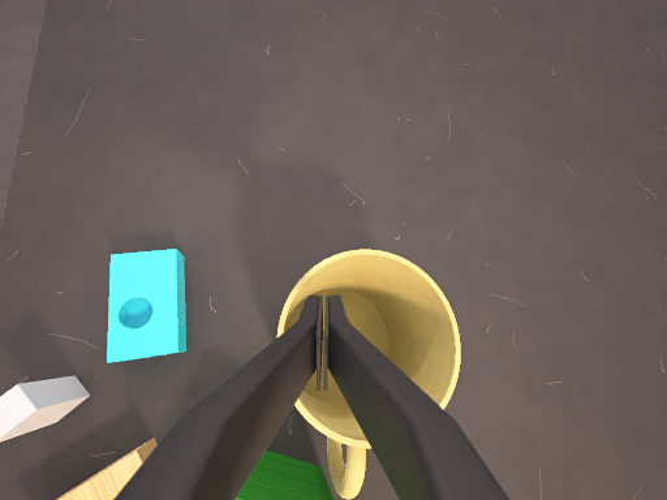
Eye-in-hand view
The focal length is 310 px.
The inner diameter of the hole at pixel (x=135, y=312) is 2.2 cm.
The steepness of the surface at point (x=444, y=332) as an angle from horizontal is 90 degrees.
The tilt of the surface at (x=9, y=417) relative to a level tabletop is 1 degree.
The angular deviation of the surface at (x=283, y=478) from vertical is 0 degrees.
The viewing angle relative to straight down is 20 degrees.
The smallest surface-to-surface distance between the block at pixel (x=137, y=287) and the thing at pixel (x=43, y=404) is 2.7 cm.
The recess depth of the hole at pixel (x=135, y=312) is 1.4 cm.
